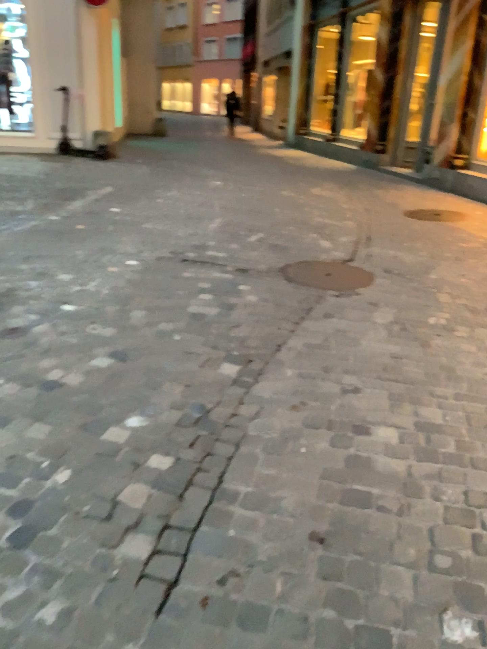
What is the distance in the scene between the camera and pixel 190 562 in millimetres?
1579

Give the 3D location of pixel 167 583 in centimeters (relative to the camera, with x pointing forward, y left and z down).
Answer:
(151, 21, 74)

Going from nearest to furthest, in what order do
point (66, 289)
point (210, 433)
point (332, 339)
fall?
point (210, 433), point (332, 339), point (66, 289)

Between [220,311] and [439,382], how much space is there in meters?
1.38

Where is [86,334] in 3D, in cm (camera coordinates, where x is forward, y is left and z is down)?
(296, 85, 9)

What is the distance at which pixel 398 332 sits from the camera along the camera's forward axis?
10.6 feet

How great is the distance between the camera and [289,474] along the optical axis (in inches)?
77.6

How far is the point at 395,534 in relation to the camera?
1684 millimetres

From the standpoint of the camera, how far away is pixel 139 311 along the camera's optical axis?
3.31 metres

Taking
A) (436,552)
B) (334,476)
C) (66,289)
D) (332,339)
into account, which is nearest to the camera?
(436,552)

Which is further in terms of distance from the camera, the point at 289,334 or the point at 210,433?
the point at 289,334

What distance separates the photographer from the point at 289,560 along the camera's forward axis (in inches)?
62.4

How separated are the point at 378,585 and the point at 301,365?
1375 mm

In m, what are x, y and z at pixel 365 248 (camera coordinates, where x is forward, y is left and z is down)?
(4.99, -1.13, -0.64)

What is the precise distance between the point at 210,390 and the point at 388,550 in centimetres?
111

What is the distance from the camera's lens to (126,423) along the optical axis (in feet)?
7.24

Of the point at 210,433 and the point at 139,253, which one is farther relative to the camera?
the point at 139,253

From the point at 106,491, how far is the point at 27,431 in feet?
1.63

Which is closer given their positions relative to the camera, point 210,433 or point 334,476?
point 334,476

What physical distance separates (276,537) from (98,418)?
93 cm

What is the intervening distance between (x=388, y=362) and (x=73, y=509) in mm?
1742

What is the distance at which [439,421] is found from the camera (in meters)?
2.31

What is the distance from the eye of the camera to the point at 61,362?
2.65 meters
